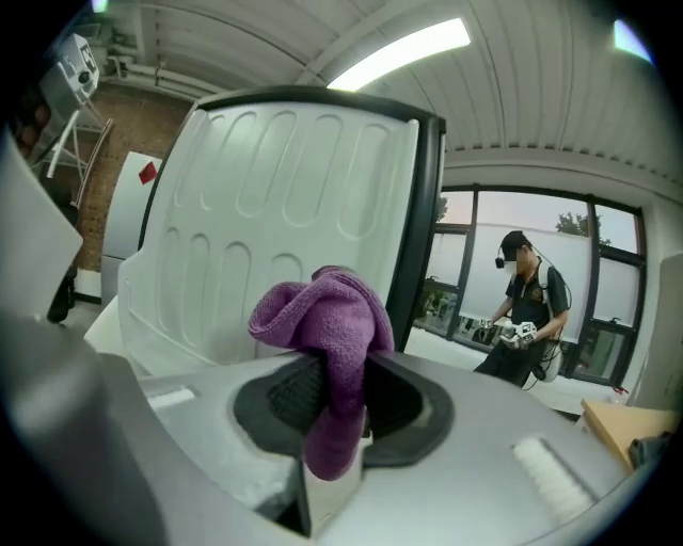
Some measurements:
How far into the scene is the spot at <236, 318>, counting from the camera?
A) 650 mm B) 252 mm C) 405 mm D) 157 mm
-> D
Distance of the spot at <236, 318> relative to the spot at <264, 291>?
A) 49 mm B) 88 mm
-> A
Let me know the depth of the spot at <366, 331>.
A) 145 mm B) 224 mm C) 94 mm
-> C
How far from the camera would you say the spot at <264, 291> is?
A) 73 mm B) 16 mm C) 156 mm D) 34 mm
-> C
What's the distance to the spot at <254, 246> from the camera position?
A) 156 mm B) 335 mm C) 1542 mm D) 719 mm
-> A
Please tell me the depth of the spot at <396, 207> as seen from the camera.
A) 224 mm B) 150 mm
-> B
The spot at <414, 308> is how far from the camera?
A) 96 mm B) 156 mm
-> B
